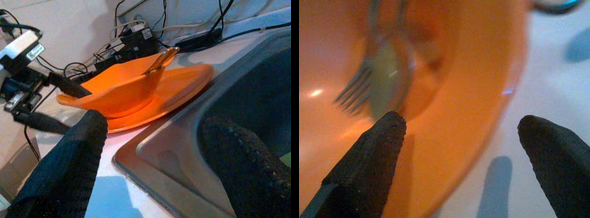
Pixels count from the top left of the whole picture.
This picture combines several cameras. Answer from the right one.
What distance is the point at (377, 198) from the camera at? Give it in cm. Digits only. 6.8
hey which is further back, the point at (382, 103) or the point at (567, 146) point at (382, 103)
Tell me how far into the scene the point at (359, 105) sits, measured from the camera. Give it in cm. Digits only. 14.7
